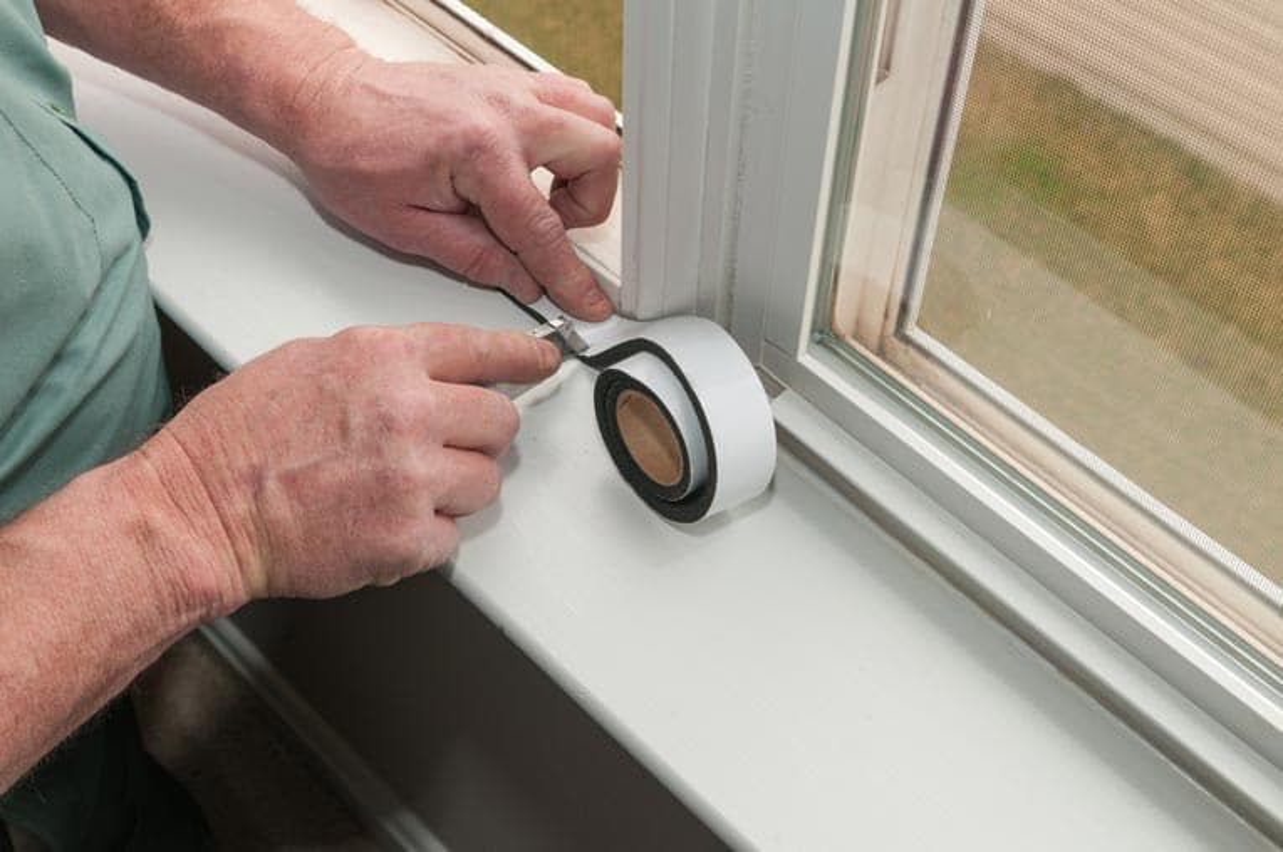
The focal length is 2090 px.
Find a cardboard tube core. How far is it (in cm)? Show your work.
Location: (649, 436)
Edges: (624, 391), (675, 483)
Size in pixels = √((675 - 624)² + (483 - 391)²) = 105 px
Real size ≈ 4.1 cm
Distance = focal length × real size / size in pixels = 2090 × 4.1 / 105 = 81.6 cm
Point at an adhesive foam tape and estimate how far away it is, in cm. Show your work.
Location: (678, 411)
Edges: (545, 299), (750, 498)
Size in pixels = √((750 - 545)² + (498 - 299)²) = 286 px
Real size ≈ 10.8 cm
Distance = focal length × real size / size in pixels = 2090 × 10.8 / 286 = 78.9 cm
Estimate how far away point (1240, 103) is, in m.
0.65
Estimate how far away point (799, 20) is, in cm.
72.2
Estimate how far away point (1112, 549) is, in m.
0.77
